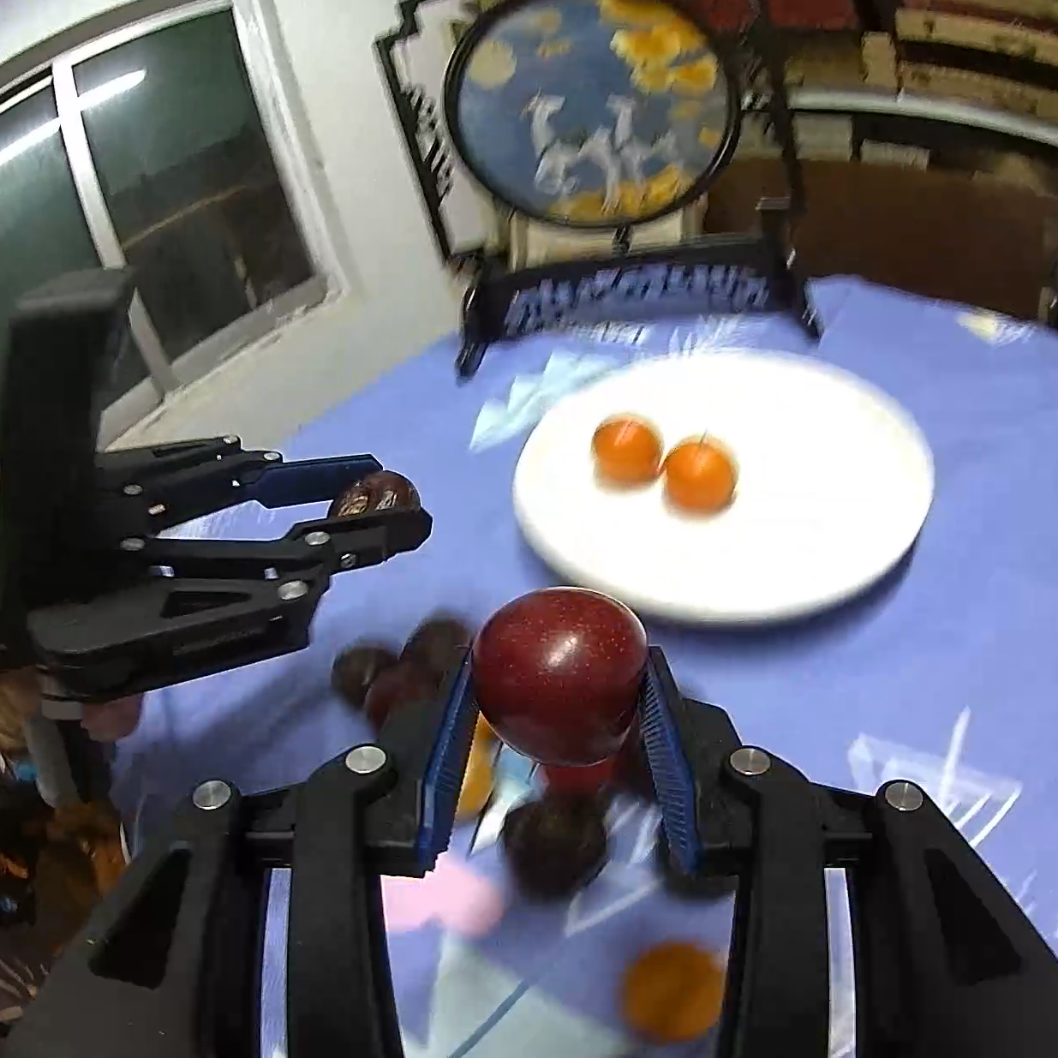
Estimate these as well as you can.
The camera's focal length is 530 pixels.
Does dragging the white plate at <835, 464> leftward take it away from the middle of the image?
no
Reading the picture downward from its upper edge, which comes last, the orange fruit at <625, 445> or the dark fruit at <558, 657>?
the dark fruit
